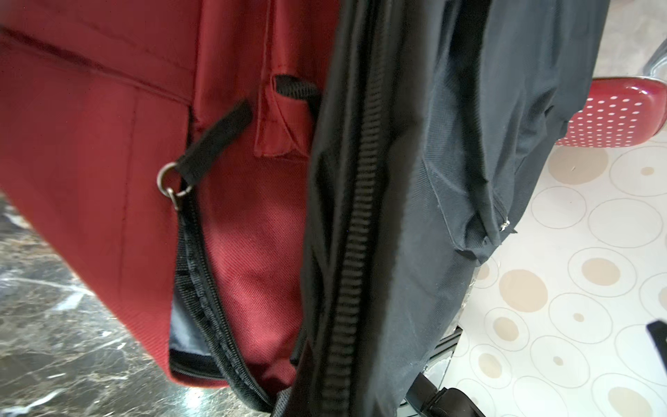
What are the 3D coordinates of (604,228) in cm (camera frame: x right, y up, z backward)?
(64.9, -4.6, -55.0)

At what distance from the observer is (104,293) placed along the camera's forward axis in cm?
8.5

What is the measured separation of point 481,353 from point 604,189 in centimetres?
51.1

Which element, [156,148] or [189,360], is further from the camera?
[189,360]

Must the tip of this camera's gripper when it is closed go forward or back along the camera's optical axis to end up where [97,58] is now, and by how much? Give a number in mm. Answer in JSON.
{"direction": "back", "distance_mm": 23}

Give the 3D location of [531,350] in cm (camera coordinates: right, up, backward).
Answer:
(52.9, -35.3, -61.3)

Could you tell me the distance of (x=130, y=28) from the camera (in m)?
0.076

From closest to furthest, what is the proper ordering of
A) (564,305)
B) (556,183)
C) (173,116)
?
(173,116) < (564,305) < (556,183)

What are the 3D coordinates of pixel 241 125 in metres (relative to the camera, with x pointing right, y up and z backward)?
(-0.040, 0.034, -0.104)

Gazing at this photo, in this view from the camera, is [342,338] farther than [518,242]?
No

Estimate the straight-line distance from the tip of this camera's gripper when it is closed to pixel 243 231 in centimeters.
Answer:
6.6

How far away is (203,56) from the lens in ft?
0.295

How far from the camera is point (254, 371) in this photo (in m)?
0.147

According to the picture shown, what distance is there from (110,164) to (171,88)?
3.3 cm

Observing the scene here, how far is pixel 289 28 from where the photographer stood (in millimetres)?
98

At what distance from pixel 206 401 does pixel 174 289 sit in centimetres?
20.7

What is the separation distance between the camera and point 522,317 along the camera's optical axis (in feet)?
2.081

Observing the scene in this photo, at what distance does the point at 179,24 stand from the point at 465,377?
3.132ft

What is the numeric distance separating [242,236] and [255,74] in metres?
0.074

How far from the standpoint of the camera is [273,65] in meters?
0.102

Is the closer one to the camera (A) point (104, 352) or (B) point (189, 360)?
(B) point (189, 360)

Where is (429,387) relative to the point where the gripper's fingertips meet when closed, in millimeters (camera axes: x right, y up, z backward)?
(204, -297, -387)

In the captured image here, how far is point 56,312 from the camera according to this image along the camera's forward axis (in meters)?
0.149

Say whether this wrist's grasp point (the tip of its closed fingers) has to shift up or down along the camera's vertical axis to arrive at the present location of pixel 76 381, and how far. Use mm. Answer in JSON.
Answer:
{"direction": "down", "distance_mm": 66}

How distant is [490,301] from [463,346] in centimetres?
16.1

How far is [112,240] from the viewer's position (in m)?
0.083

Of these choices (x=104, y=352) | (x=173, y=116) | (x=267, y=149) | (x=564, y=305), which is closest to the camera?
(x=173, y=116)
